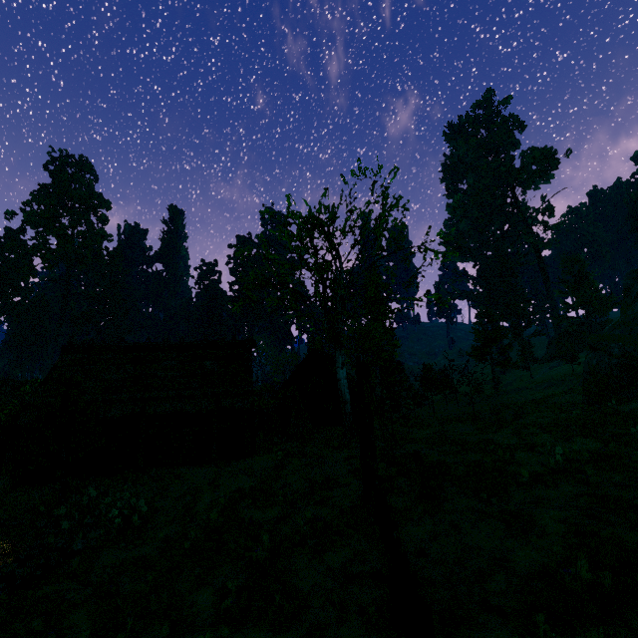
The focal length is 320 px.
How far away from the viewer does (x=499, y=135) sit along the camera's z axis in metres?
69.2

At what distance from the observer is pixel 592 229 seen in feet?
256

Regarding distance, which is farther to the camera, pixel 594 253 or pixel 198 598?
pixel 594 253

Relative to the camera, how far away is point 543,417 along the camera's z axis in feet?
68.4

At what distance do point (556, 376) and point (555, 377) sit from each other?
0.37 m

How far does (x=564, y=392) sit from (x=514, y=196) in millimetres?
53427

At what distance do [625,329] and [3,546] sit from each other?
46.2 meters

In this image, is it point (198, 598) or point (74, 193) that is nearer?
point (198, 598)

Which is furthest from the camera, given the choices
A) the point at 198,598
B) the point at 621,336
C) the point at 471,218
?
the point at 471,218

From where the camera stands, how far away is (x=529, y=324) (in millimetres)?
61562

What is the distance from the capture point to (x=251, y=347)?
80.9 ft

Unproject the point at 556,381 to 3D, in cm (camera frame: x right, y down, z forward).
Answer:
(2814, 737, 3775)

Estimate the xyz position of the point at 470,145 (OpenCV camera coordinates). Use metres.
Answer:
(33.23, -38.27, 70.19)

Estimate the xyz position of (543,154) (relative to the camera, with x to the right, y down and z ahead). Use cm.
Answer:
(4147, -3043, 5884)

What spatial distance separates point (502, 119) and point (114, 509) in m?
92.2

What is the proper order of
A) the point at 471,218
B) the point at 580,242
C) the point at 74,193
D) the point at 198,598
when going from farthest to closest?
the point at 580,242
the point at 471,218
the point at 74,193
the point at 198,598

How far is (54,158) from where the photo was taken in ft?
210

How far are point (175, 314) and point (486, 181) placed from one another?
74494 mm

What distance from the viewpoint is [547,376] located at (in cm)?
4103

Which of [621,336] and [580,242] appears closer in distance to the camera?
[621,336]

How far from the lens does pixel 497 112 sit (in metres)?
71.2

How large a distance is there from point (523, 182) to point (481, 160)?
14.4 m

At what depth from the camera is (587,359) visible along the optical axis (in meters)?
24.3
